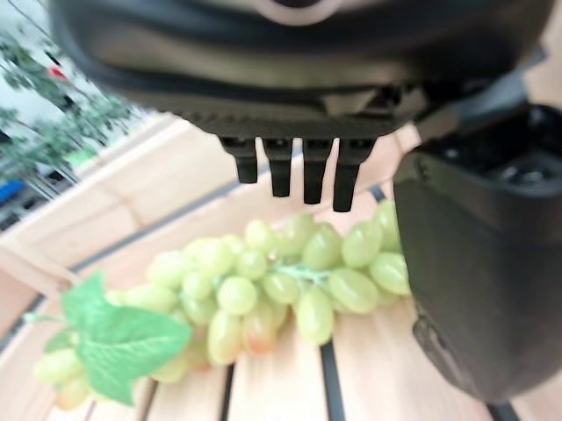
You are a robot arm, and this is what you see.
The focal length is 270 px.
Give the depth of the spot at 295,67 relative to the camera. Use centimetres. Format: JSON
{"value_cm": 4.6}

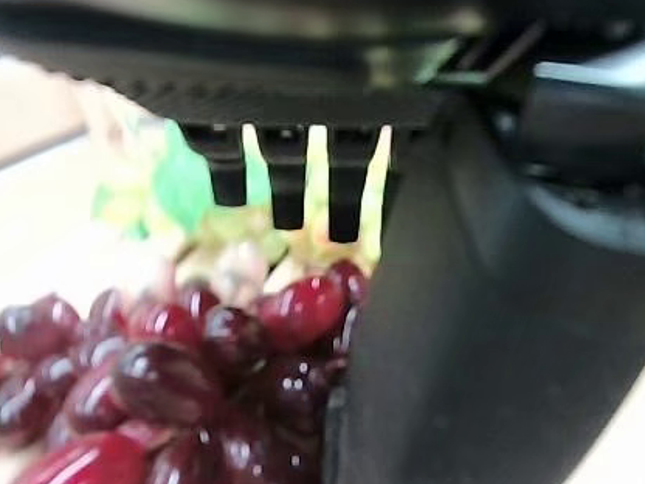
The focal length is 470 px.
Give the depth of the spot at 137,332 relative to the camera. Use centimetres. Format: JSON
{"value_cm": 15.0}

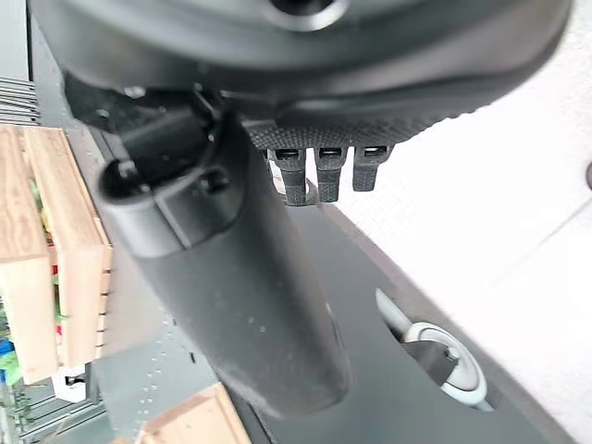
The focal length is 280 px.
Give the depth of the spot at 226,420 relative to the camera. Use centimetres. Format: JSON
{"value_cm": 26.1}

